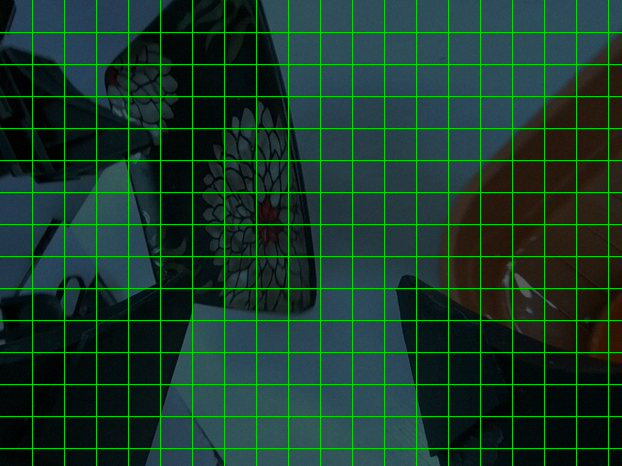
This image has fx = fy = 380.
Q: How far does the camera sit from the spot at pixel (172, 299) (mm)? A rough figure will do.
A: 127 mm
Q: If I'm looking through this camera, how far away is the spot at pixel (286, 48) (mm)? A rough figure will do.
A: 570 mm
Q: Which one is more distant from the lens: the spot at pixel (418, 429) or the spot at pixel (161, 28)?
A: the spot at pixel (418, 429)
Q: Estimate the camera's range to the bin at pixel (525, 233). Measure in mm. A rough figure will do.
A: 314 mm
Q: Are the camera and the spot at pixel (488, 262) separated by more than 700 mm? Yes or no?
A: no
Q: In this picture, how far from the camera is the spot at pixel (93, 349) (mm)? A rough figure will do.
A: 82 mm
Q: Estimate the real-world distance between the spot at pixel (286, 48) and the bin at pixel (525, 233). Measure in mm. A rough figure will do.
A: 438 mm
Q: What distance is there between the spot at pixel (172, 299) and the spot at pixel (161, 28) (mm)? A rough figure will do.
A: 199 mm
